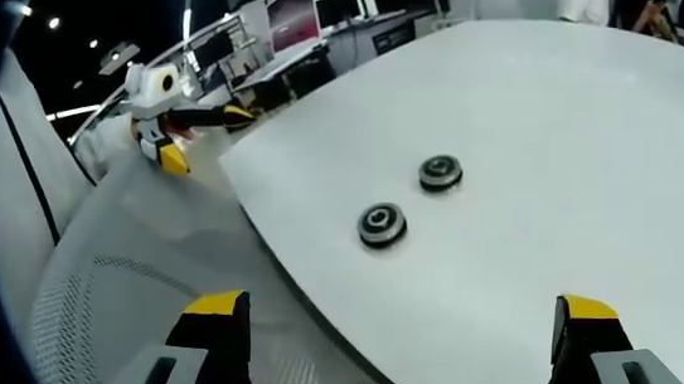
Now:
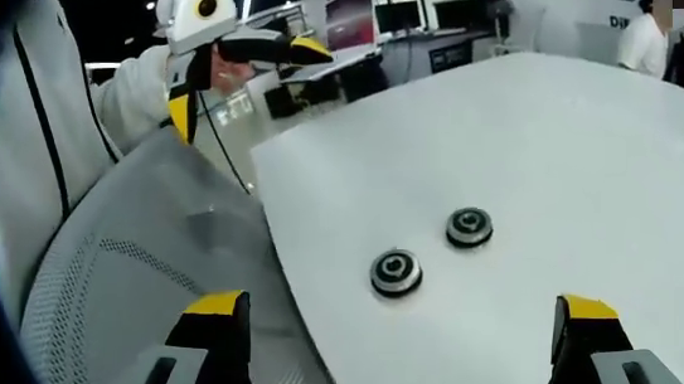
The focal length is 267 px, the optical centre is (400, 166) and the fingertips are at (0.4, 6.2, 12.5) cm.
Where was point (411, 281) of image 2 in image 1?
[397, 230]
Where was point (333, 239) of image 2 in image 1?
[314, 211]
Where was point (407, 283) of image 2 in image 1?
[393, 232]
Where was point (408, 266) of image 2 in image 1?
[392, 216]
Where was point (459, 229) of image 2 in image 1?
[430, 175]
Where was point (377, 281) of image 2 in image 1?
[364, 234]
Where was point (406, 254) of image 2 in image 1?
[388, 206]
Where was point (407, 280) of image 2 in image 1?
[393, 228]
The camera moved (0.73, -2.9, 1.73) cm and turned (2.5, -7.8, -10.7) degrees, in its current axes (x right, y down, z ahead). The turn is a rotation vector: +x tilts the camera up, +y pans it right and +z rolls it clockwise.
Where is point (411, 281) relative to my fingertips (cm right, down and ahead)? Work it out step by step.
Match in image 1: (397, 230)
Lens distortion: too large to triangulate
Estimated depth ≈ 19.2 cm
Right of the camera ≈ 0.9 cm
Down from the camera ≈ 8.9 cm
From the fingertips = (right, down, depth) − fingertips = (0.9, 8.9, 19.2) − (0.4, 6.2, 12.5) = (0.5, 2.7, 6.7) cm
Between the fingers? no
